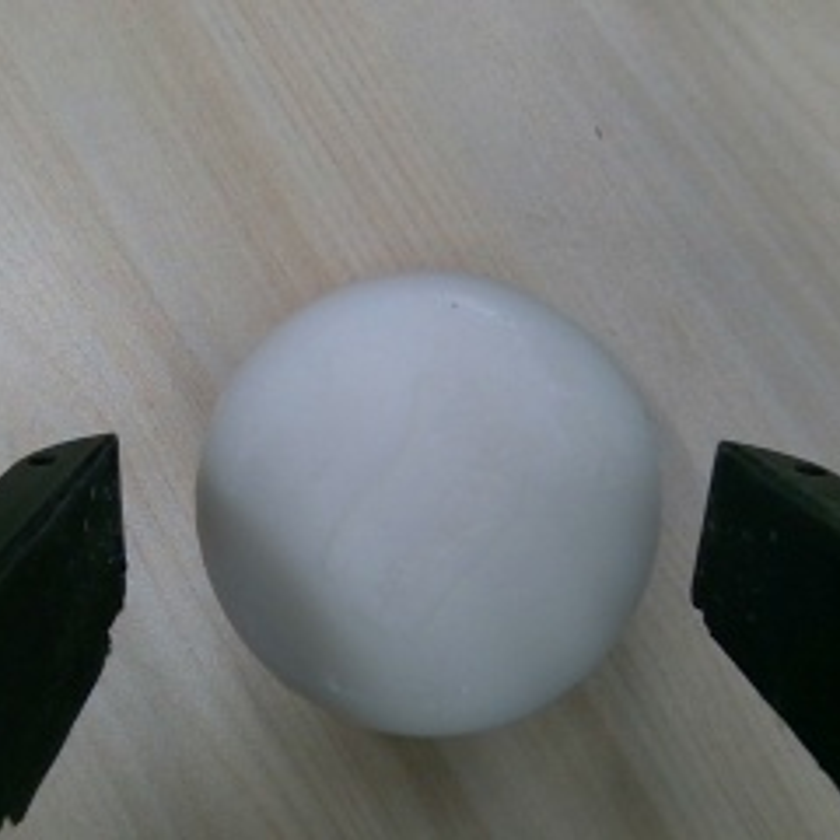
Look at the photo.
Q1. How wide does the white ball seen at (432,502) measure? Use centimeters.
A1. Approx. 6.2 cm

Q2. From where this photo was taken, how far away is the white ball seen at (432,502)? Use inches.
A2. Approx. 3.9 in

